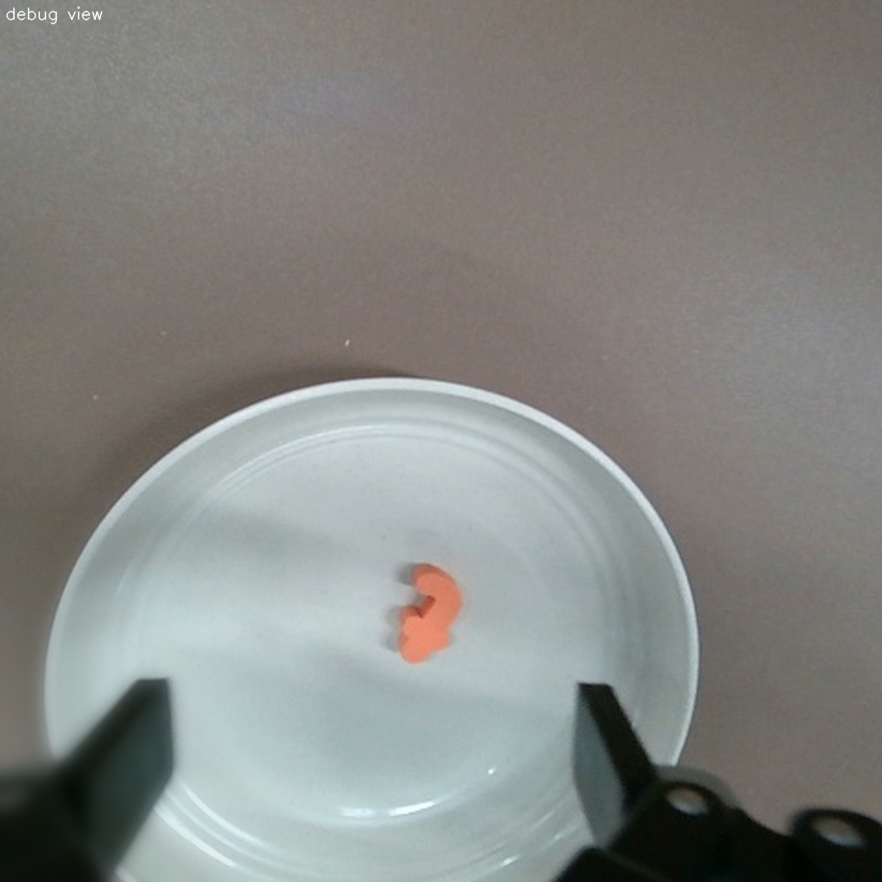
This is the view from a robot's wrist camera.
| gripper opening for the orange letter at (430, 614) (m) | 0.018 |
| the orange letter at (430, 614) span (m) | 0.032 |
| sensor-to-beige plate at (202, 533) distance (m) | 0.216 |
